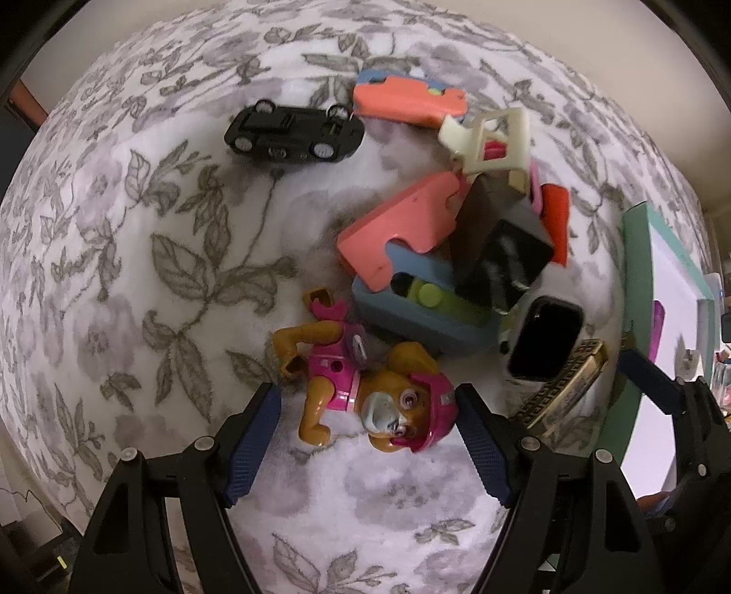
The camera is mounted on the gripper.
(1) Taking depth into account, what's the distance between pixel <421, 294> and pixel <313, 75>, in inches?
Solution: 7.1
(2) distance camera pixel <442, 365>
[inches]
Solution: 5.2
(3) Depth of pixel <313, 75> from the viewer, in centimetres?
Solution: 14.8
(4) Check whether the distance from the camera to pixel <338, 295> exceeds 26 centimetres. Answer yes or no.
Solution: no
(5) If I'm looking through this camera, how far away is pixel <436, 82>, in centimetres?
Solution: 13.2
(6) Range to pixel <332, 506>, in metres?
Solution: 0.121
